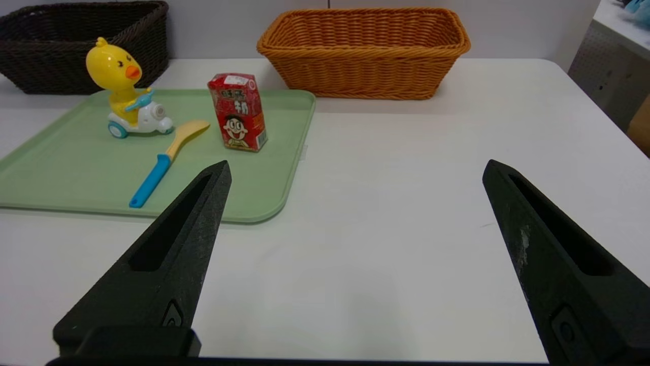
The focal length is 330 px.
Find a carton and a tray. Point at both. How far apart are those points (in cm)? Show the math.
Carton: pixel (237, 112), depth ≈ 38.3 cm
Tray: pixel (76, 168), depth ≈ 41.1 cm
Difference across the image ≈ 22.1 cm
Depth difference = 41.1 - 38.3 = 2.8 cm
Distance = sqrt(difference across the image^2 + depth difference^2) = sqrt(22.1^2 + 2.8^2) = 22.3 cm
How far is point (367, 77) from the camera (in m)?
0.47
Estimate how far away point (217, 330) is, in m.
0.25
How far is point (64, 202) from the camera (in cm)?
36.6
